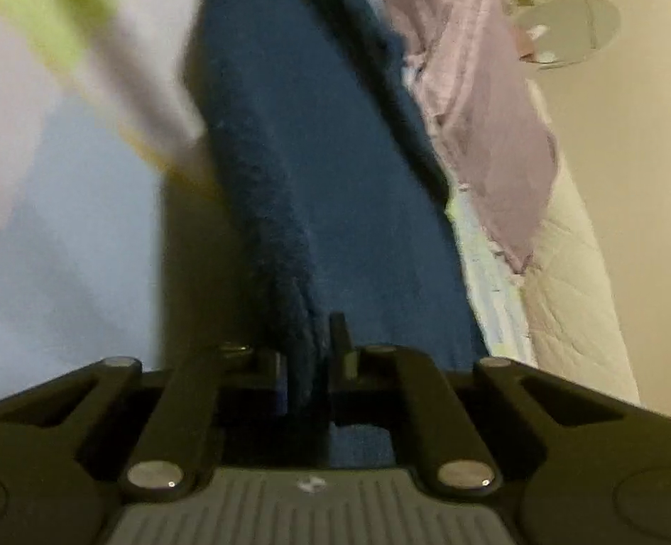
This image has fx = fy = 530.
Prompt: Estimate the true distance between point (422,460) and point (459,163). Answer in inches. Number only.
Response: 39.3

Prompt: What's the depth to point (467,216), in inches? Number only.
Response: 39.1

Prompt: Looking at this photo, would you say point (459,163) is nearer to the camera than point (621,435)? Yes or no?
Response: no

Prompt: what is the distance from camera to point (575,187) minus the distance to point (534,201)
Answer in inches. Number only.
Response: 9.4

